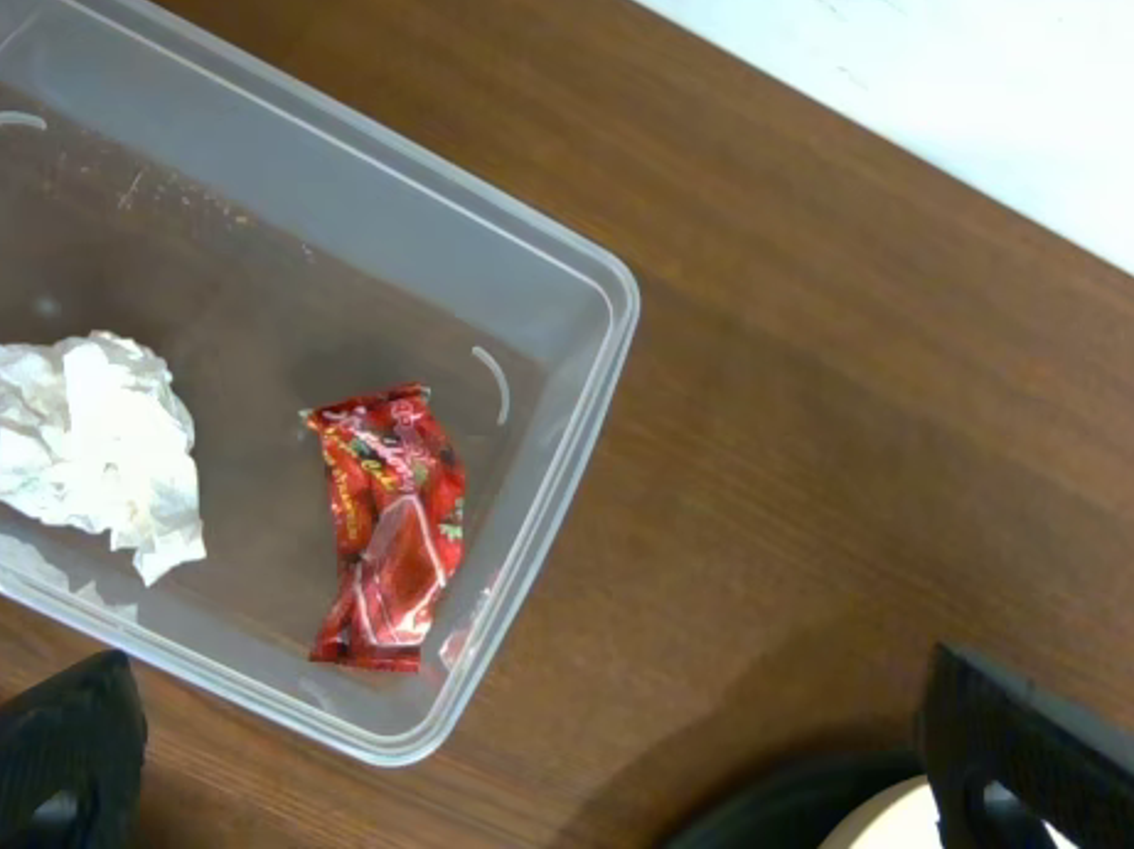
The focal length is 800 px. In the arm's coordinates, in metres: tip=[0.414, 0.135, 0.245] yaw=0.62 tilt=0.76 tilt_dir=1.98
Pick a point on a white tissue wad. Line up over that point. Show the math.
White tissue wad: at (87, 466)
Spot straight below the gripper: (416, 654)
Offset right in the image: about -0.127 m
Offset up in the image: about 0.065 m
Image right, in the arm's axes = (cos(yaw), sin(yaw)) = (cos(0.62), sin(0.62)) = (0.814, 0.581)
Image up, in the arm's axes = (-sin(yaw), cos(yaw)) = (-0.581, 0.814)
Move = offset right * image right + offset up * image up = -0.127 * (0.814, 0.581) + 0.065 * (-0.581, 0.814) = (-0.141, -0.021) m
New position = tip + move = (0.414, 0.135) + (-0.141, -0.021) = (0.273, 0.114) m
Length of the move = sqrt((-0.141)^2 + (-0.021)^2) = 0.143 m
Lined up already (within 0.02 m)? 0.143 >= 0.02, so no
